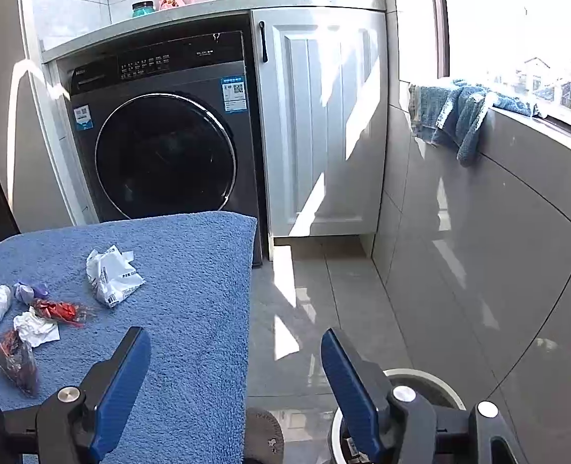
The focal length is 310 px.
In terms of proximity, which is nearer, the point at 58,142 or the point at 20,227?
the point at 58,142

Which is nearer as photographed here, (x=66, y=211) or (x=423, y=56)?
(x=423, y=56)

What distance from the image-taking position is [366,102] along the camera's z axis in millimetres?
900

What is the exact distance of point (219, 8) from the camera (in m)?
0.71

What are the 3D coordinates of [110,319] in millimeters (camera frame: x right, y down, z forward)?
(-220, 110, 338)

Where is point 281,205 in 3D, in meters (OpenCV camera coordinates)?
(-0.012, -0.090, 1.081)

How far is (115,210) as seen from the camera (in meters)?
1.00

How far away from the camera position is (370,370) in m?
0.09

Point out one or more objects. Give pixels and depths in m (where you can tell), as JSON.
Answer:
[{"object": "white-rimmed bin", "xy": [440, 387], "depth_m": 0.460}, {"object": "blue cloth", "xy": [454, 113], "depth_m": 0.527}, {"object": "grey tiled wall", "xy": [519, 280]}]

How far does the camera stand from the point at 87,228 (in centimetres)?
53.5

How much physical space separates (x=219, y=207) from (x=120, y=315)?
678 mm

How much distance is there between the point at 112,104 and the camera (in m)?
0.80

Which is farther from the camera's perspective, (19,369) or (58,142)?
(58,142)

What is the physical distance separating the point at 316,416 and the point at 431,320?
0.38 metres

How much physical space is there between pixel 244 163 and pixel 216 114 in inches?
7.02

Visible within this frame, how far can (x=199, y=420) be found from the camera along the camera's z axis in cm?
23.3

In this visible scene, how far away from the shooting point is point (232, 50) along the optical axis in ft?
2.55

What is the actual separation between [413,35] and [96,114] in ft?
3.28
